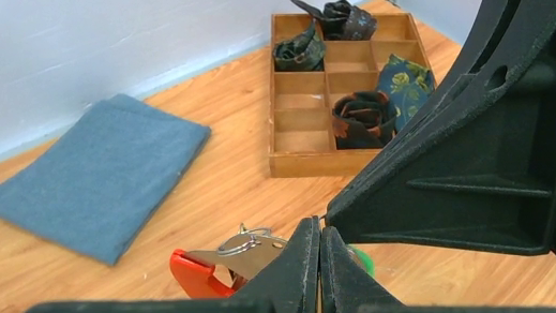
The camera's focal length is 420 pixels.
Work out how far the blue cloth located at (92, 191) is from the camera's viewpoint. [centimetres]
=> 55.0 centimetres
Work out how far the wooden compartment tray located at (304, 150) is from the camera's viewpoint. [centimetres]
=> 61.7 centimetres
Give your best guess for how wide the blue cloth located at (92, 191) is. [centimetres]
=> 23.6 centimetres
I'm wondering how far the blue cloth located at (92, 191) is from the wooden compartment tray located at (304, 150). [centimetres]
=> 29.2 centimetres
